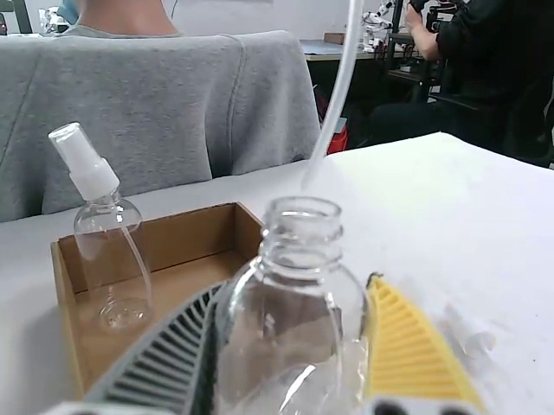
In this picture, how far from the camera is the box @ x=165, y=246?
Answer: Approx. 39 cm.
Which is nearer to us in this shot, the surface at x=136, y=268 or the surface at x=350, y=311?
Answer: The surface at x=350, y=311.
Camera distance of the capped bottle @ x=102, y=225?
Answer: Approx. 29 cm.
